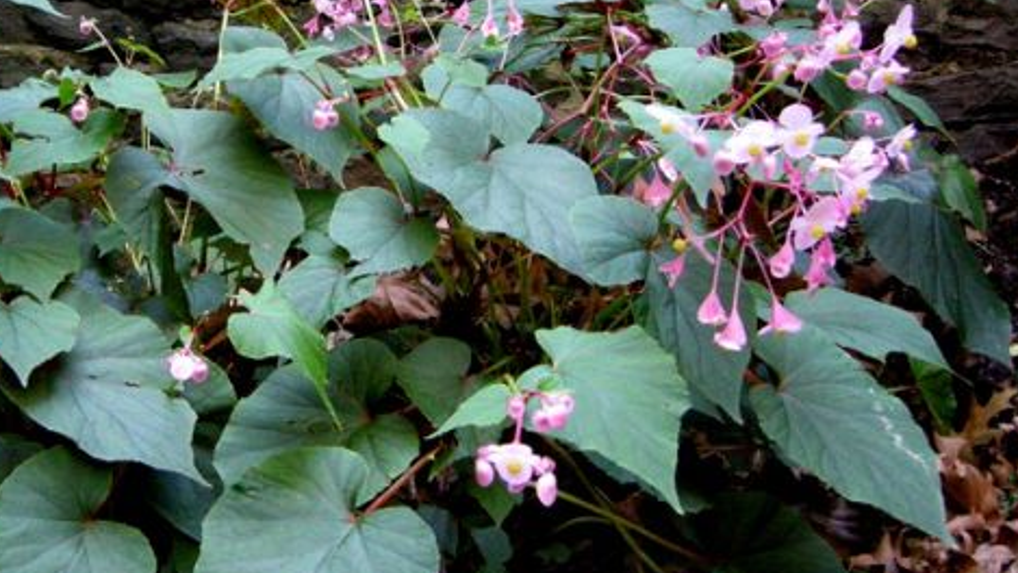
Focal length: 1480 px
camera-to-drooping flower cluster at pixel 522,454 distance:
87.6 cm
